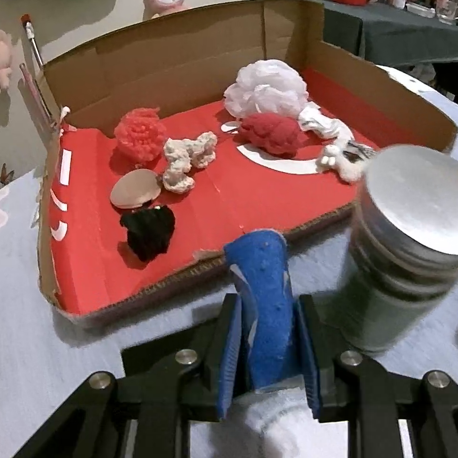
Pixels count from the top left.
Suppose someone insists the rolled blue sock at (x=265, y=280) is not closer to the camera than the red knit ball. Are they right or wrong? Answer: wrong
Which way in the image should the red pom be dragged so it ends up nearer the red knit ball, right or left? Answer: right
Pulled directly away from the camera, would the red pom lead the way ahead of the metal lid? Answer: yes
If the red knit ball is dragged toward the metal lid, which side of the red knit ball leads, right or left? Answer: right
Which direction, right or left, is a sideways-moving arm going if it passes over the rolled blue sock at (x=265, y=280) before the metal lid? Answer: right
